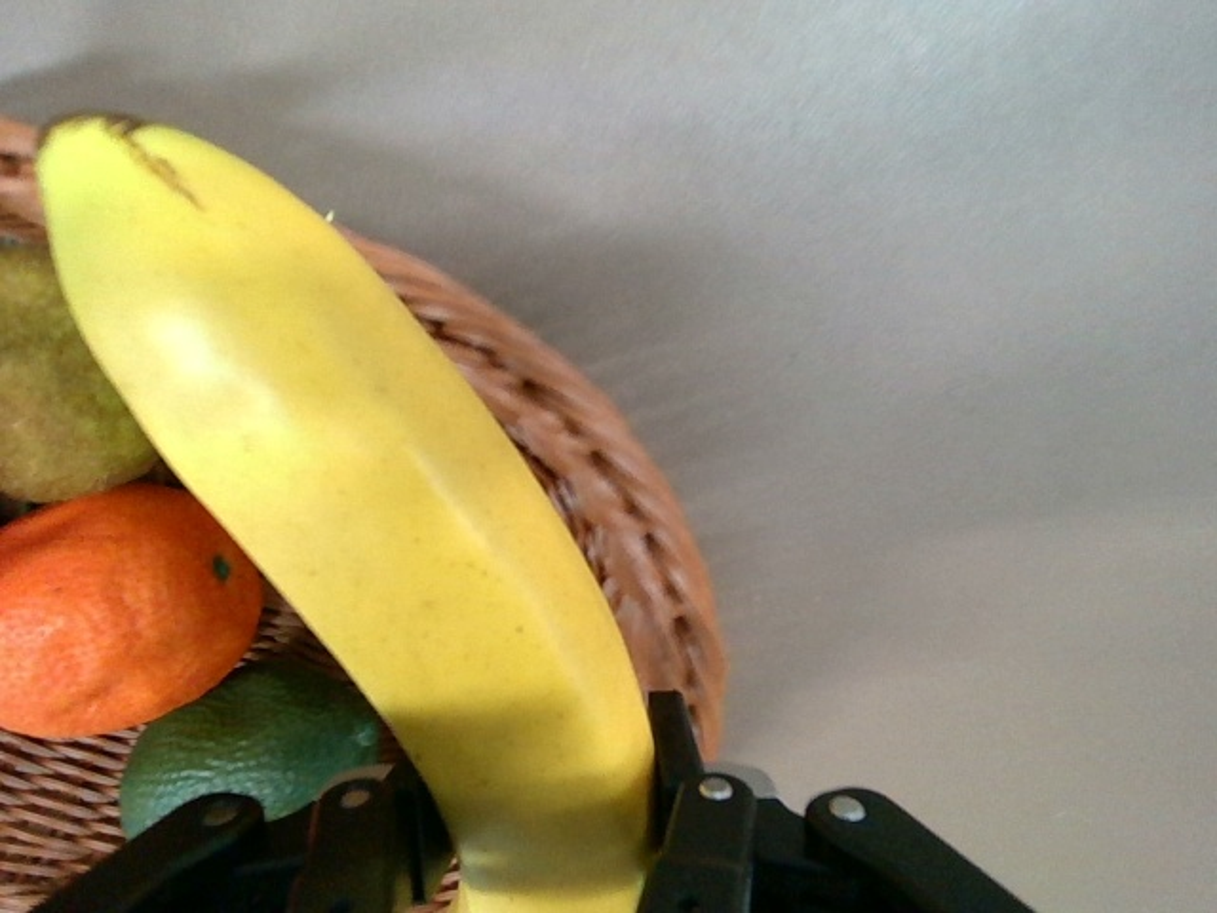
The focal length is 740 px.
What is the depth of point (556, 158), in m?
0.208
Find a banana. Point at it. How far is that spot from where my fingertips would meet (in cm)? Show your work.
Where the fingertips would meet: at (564, 727), depth ≈ 16.4 cm
Banana: at (276, 371), depth ≈ 8.1 cm
Forward = object depth - fingertip depth = 8.1 - 16.4 = -8.3 cm
Right of the fingertips ≈ -2.6 cm
Down from the fingertips ≈ -6.9 cm
Total distance = √(forward² + right² + down²) = √((-8.3)² + (-2.6)² + (-6.9)²) = 11.1 cm
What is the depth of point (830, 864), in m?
0.102
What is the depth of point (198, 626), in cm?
20.0
